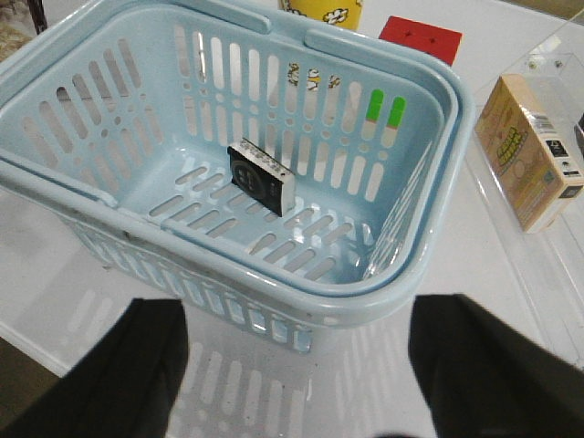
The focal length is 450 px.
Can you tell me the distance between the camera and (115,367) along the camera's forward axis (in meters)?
0.085

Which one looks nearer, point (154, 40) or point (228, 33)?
point (228, 33)

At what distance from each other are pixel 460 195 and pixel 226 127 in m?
0.268

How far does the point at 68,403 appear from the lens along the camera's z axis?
0.076m

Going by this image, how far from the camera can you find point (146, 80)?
0.433m

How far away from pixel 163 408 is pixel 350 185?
15.23 inches

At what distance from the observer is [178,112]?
479 millimetres

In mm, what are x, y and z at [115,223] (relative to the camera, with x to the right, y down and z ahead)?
(-95, 8, 247)

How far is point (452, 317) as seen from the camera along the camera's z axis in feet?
0.332

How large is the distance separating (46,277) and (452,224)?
409 mm

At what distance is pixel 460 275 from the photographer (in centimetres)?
44.7

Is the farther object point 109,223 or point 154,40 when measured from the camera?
point 154,40

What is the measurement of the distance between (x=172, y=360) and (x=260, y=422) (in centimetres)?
30.0

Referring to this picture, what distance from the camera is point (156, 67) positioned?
0.431 meters

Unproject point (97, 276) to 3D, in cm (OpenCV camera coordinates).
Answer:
(-18.3, 6.4, 43.1)

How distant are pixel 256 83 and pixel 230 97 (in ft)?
0.097

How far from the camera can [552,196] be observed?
42.2cm

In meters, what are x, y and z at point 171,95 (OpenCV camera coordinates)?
(-0.120, -0.115, 0.461)

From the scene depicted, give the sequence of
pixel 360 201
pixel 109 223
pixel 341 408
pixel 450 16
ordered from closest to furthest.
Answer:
pixel 109 223 < pixel 341 408 < pixel 360 201 < pixel 450 16

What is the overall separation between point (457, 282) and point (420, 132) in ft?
0.547

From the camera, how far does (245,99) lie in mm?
432

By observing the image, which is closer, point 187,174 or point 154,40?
point 154,40

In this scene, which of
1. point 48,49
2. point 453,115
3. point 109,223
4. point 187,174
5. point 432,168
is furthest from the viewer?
point 187,174
